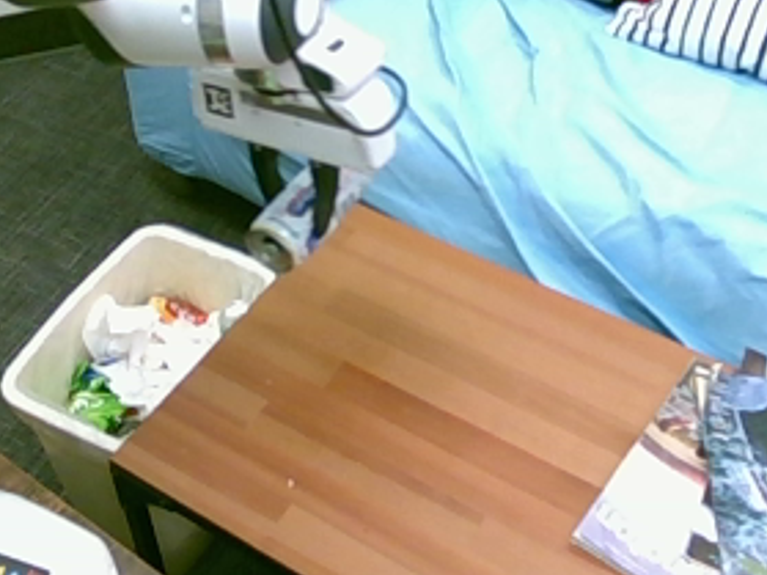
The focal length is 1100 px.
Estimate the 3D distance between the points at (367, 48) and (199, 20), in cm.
17.6
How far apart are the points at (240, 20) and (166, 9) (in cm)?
5.6
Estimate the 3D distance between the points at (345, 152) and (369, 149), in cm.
2.9
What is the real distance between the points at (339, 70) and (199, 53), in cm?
13.1
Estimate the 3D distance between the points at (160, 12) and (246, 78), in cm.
14.5
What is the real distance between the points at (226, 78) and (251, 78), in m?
0.064
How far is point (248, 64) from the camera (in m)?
0.815
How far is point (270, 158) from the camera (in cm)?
101.7
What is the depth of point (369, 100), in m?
0.911
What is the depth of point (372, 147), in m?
0.924
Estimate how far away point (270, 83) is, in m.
0.916
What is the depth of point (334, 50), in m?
0.901
